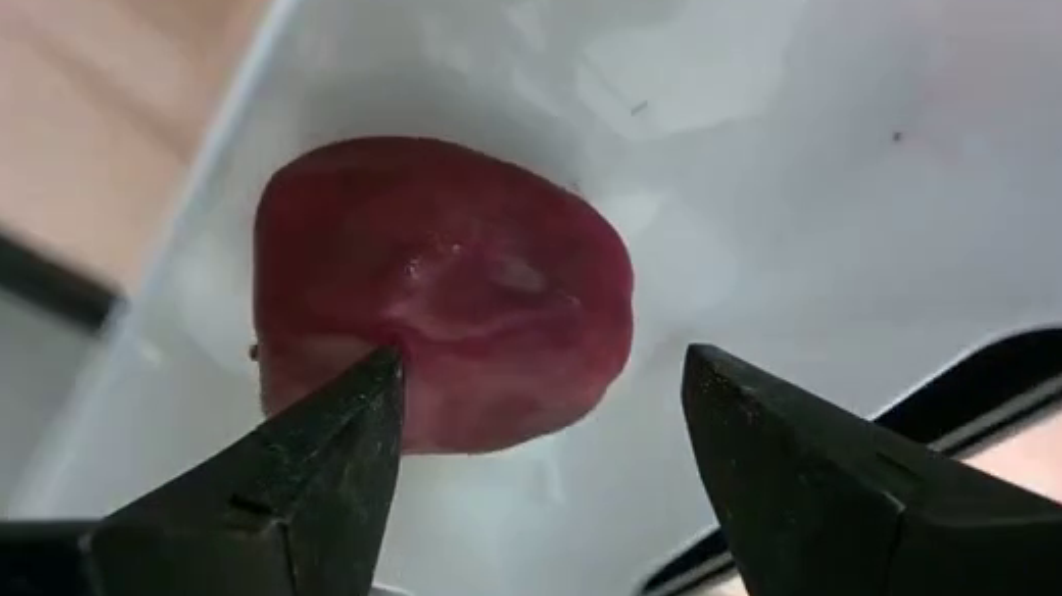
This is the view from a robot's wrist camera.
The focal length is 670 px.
teleop here, will the small dark-red fruit fit between the pads at 11 cm open? Answer yes or no.

yes

Which would the camera see as farther away: the small dark-red fruit or the white container?

white container

